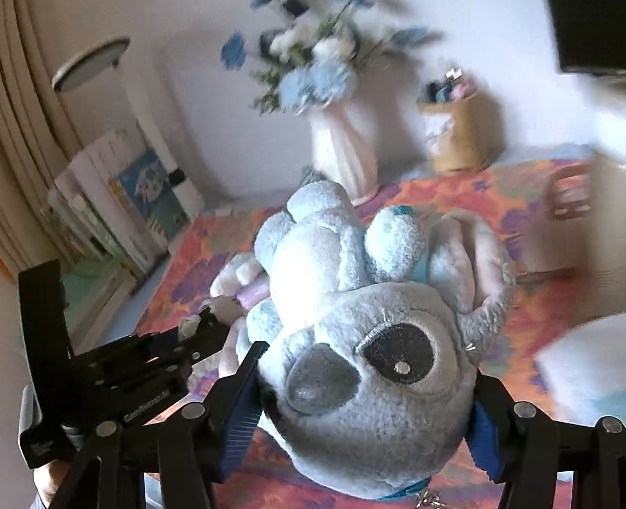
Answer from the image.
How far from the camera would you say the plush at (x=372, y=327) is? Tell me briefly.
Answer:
I'd say 8.6cm.
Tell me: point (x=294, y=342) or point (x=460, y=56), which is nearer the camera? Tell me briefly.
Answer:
Point (x=294, y=342) is nearer the lens.
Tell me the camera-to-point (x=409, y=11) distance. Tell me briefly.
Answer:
I'd say 36.3cm.
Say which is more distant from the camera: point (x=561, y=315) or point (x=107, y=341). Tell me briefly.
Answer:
Point (x=107, y=341) is further.
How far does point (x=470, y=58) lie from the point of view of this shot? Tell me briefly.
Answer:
38.3cm or so.
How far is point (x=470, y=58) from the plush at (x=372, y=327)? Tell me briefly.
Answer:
Roughly 49.4cm.
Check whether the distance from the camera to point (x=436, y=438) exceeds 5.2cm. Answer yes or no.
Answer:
Yes.
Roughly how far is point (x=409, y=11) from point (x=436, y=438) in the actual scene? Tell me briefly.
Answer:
Looks like 52.1cm.
